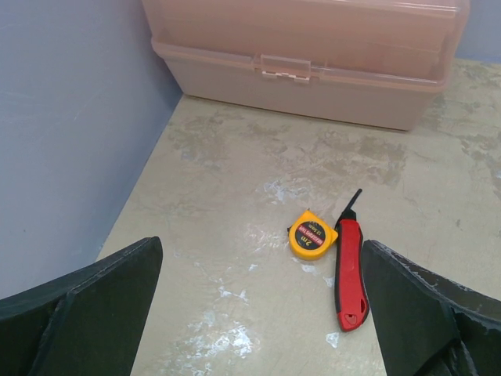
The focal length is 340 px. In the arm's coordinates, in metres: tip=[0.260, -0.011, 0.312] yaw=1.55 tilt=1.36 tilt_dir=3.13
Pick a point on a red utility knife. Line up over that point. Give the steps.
Red utility knife: pixel (352, 309)
Going straight down, the gripper lands at: (285, 334)
Gap right in the image: about 0.082 m
Gap up in the image: about 0.024 m
Image right, in the arm's axes = (cos(yaw), sin(yaw)) = (cos(1.55), sin(1.55)) = (0.021, 1.000)
Image up, in the arm's axes = (-sin(yaw), cos(yaw)) = (-1.000, 0.021)
Move = gap right * image right + gap up * image up = 0.082 * (0.021, 1.000) + 0.024 * (-1.000, 0.021) = (-0.022, 0.083) m
Goal = tip + move = (0.260, -0.011) + (-0.022, 0.083) = (0.238, 0.072) m
Distance to move = sqrt((-0.022)^2 + 0.083^2) = 0.086 m
Lined up already (within 0.02 m)? 0.086 >= 0.02, so no
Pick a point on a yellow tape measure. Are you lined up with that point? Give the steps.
Yellow tape measure: pixel (313, 235)
Going straight down, the gripper lands at: (285, 334)
Gap right in the image: about 0.040 m
Gap up in the image: about 0.118 m
Image right, in the arm's axes = (cos(yaw), sin(yaw)) = (cos(1.55), sin(1.55)) = (0.021, 1.000)
Image up, in the arm's axes = (-sin(yaw), cos(yaw)) = (-1.000, 0.021)
Move = gap right * image right + gap up * image up = 0.040 * (0.021, 1.000) + 0.118 * (-1.000, 0.021) = (-0.117, 0.042) m
Goal = tip + move = (0.260, -0.011) + (-0.117, 0.042) = (0.143, 0.031) m
Distance to move = sqrt((-0.117)^2 + 0.042^2) = 0.124 m
Lined up (within 0.02 m)? 0.124 >= 0.02, so no
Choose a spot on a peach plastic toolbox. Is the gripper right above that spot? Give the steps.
Peach plastic toolbox: pixel (343, 60)
Going straight down, the gripper lands at: (285, 334)
Gap right in the image: about 0.085 m
Gap up in the image: about 0.314 m
Image right, in the arm's axes = (cos(yaw), sin(yaw)) = (cos(1.55), sin(1.55)) = (0.021, 1.000)
Image up, in the arm's axes = (-sin(yaw), cos(yaw)) = (-1.000, 0.021)
Move = gap right * image right + gap up * image up = 0.085 * (0.021, 1.000) + 0.314 * (-1.000, 0.021) = (-0.312, 0.092) m
Goal = tip + move = (0.260, -0.011) + (-0.312, 0.092) = (-0.052, 0.081) m
Distance to move = sqrt((-0.312)^2 + 0.092^2) = 0.325 m
Lined up (within 0.02 m)? 0.325 >= 0.02, so no
